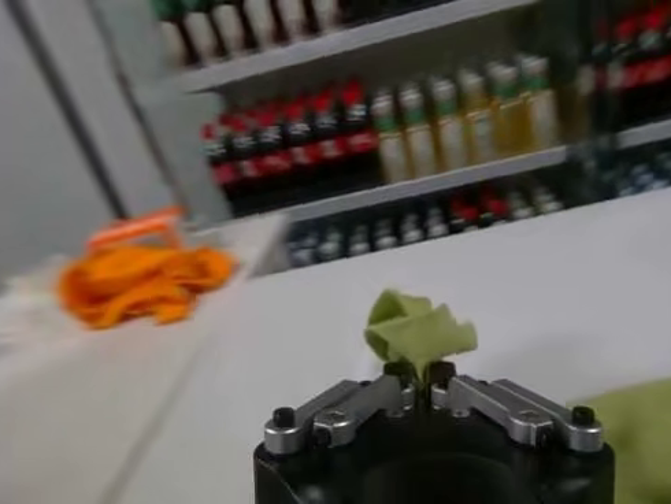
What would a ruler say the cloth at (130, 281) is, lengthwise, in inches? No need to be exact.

Roughly 10 inches

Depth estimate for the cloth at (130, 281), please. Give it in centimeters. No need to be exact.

Roughly 67 centimeters

